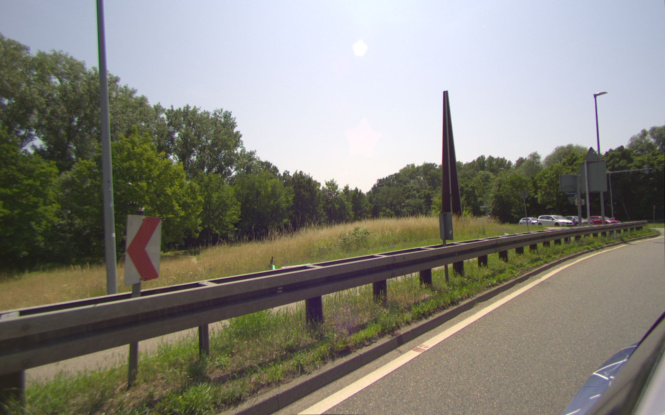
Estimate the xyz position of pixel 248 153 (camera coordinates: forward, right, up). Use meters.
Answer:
(78.76, -18.34, 11.06)

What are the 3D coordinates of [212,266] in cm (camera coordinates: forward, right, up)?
(1046, -352, -184)

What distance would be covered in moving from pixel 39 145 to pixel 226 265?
5956 cm

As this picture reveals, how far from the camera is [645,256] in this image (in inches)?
428

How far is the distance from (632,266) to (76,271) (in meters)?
37.8

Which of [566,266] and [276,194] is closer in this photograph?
[566,266]

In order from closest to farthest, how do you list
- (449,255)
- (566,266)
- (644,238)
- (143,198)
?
(449,255) → (566,266) → (644,238) → (143,198)

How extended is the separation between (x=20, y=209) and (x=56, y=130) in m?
34.7

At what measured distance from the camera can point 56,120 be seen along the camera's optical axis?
5528 centimetres

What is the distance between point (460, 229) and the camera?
20760mm

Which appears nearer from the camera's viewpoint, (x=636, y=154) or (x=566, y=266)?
(x=566, y=266)

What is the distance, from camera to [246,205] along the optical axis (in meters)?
60.9

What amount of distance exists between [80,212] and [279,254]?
34437mm

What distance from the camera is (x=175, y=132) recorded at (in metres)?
72.9

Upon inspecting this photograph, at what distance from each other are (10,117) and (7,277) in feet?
85.7

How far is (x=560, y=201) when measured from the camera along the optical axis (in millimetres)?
64183

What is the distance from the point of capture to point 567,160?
244 feet

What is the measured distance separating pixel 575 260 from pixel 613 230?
10.2m

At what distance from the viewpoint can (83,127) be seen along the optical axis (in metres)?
56.2

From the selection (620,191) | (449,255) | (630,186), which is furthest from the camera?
(630,186)

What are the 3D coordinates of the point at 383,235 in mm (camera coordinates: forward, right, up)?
(16155, 2620, -1445)

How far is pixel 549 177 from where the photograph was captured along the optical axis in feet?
206
